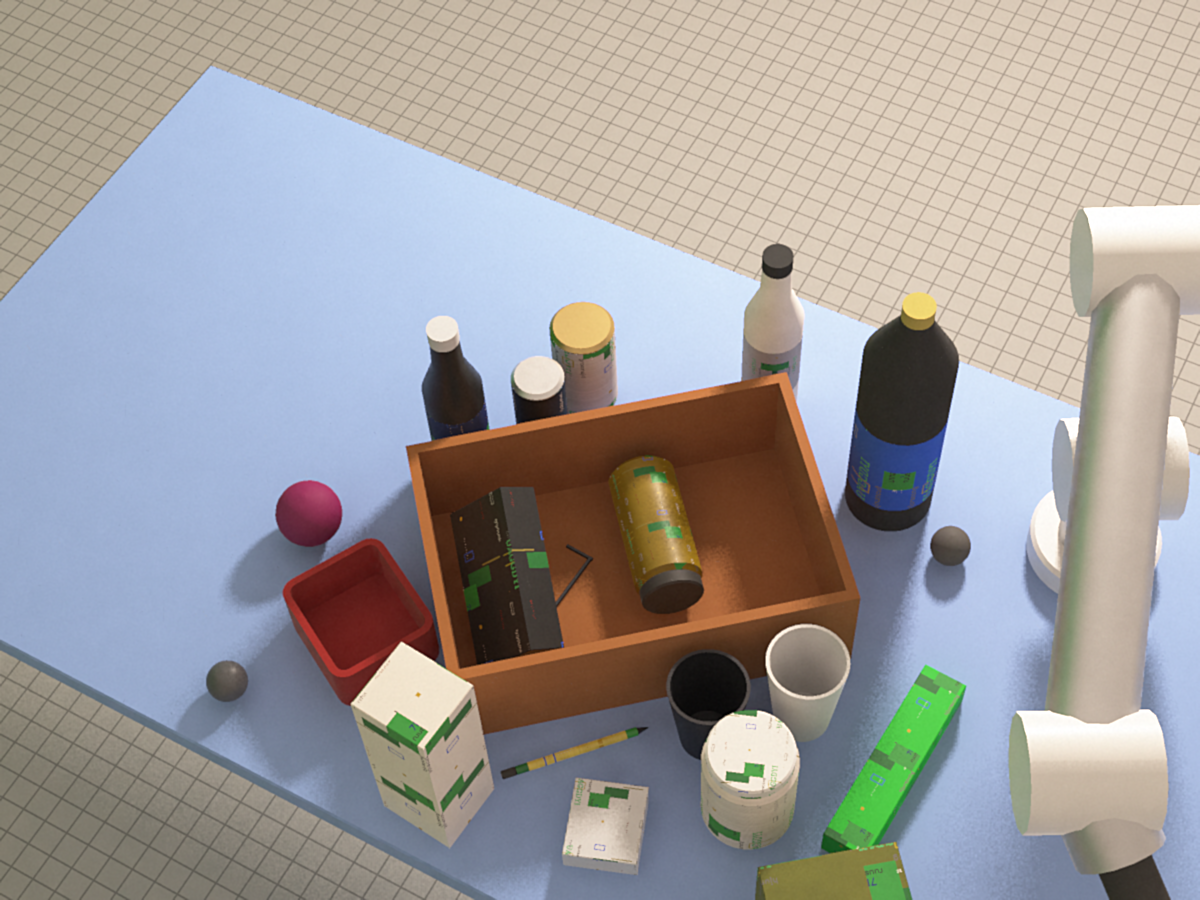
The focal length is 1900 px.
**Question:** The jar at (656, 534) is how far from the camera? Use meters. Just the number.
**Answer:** 1.83

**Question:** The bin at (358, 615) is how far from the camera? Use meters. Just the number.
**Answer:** 1.87

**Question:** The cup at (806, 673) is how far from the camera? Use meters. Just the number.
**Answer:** 1.78

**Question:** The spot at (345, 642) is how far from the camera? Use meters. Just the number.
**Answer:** 1.86

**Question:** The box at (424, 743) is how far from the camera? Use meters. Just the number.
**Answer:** 1.56

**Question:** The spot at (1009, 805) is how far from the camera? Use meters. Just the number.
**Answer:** 1.74

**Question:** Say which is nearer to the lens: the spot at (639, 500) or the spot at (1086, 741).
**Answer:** spot at (1086, 741)

